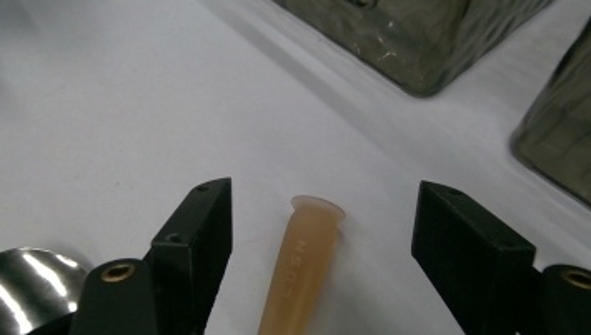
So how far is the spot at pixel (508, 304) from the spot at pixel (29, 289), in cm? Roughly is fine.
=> 15
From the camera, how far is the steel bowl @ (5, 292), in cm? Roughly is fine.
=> 13
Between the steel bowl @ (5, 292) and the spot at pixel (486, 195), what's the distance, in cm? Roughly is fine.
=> 18
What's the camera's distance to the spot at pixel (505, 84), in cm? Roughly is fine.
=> 17
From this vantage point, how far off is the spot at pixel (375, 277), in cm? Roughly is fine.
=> 13
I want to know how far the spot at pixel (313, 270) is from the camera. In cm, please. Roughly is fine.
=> 12
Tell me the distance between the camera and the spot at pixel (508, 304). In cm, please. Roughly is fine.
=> 7
